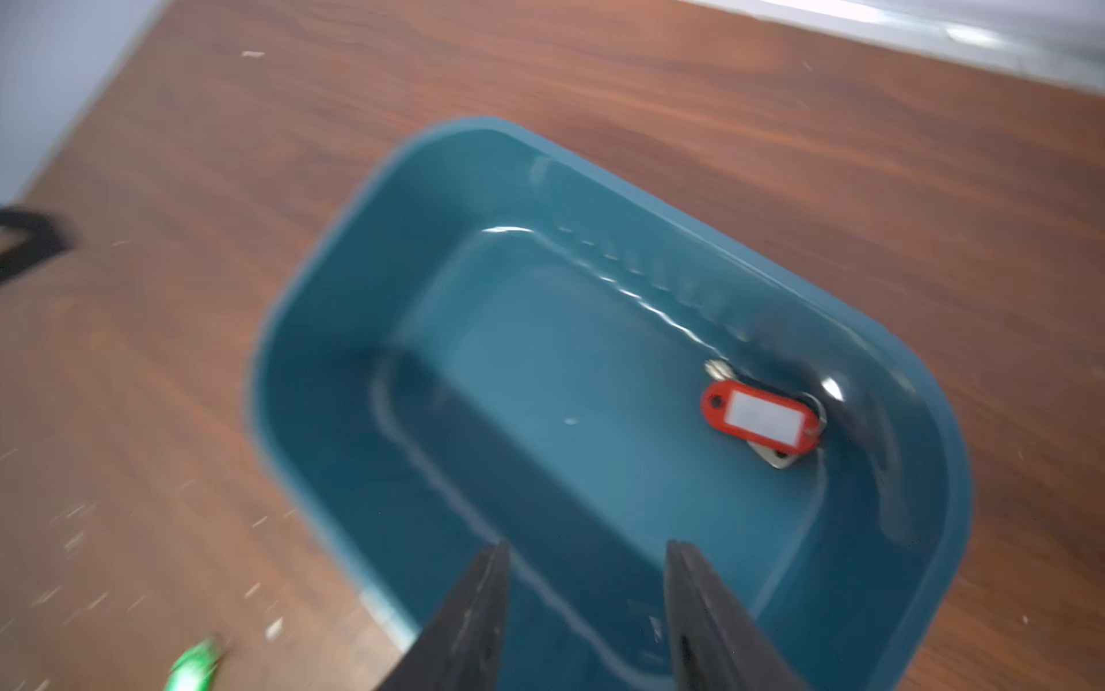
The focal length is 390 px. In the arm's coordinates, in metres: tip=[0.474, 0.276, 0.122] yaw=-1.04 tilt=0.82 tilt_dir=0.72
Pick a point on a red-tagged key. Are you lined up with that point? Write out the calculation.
Red-tagged key: pixel (750, 413)
Spot straight below the gripper: (608, 532)
Gap right in the image ≈ 0.064 m
Gap up in the image ≈ 0.047 m
Image right, in the arm's axes = (cos(yaw), sin(yaw)) = (cos(-1.04), sin(-1.04)) = (0.506, -0.862)
Image up, in the arm's axes = (-sin(yaw), cos(yaw)) = (0.862, 0.506)
Move = gap right × image right + gap up × image up = 0.064 × (0.506, -0.862) + 0.047 × (0.862, 0.506) = (0.073, -0.031) m
Target = tip + move = (0.474, 0.276) + (0.073, -0.031) = (0.547, 0.245) m
Distance to move = √(0.073² + (-0.031)²) = 0.079 m
Lined up (within 0.02 m)? 0.079 ≥ 0.02, so no
